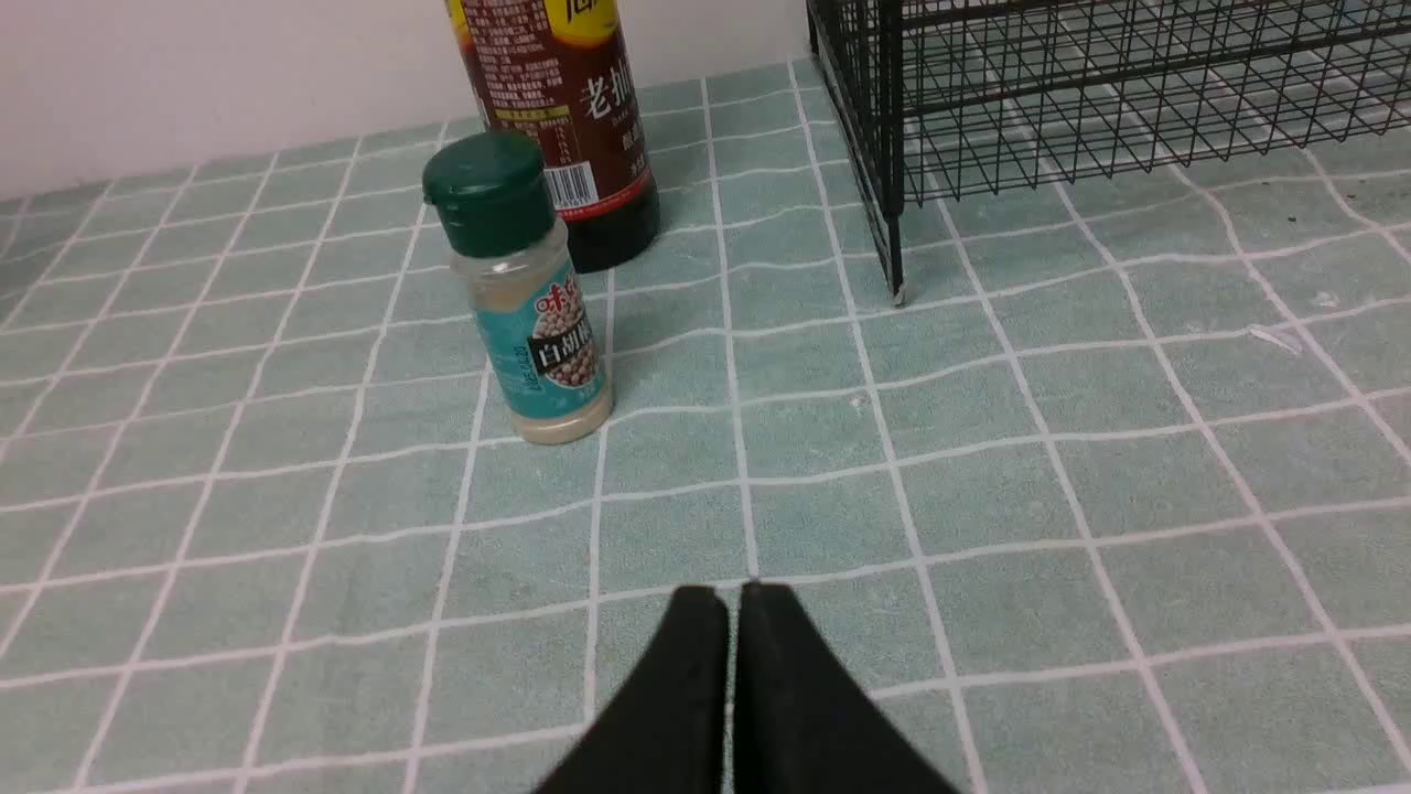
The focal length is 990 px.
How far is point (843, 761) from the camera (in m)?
0.078
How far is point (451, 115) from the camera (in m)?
0.561
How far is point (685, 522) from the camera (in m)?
0.314
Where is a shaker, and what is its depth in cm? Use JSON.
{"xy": [528, 292], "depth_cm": 30.8}
